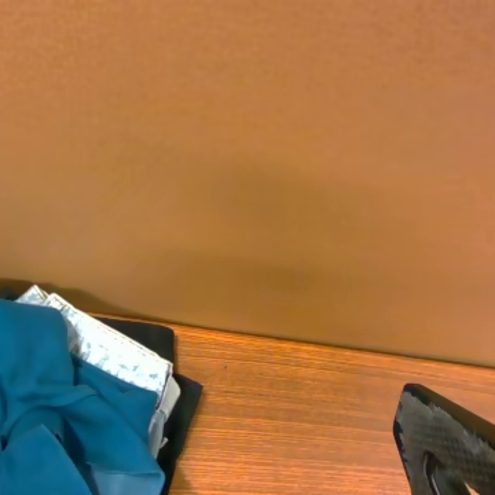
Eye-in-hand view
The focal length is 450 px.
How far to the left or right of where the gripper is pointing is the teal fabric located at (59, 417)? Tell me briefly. Around 100 millimetres left.
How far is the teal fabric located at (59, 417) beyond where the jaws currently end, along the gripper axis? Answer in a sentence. The teal fabric located at (59, 417) is 192 millimetres ahead.
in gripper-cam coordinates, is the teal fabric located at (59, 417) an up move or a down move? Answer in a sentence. It's down.
